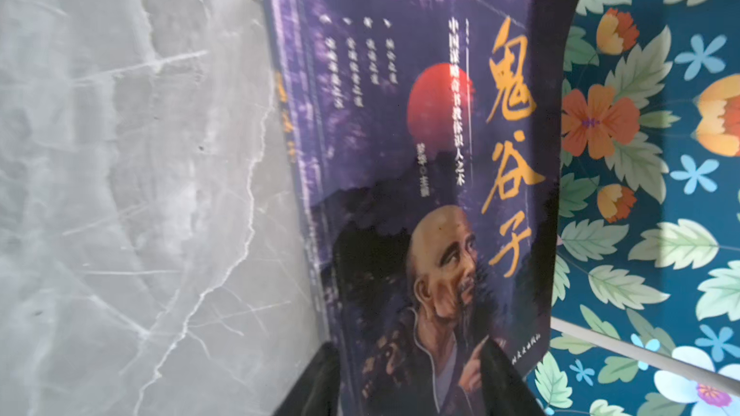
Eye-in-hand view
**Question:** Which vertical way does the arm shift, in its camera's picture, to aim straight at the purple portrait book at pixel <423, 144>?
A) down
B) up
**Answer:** B) up

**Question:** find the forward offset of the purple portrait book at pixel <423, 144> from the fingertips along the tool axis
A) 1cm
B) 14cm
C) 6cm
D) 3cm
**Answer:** C) 6cm

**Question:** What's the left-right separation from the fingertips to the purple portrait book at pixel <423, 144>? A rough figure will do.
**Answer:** 1cm right

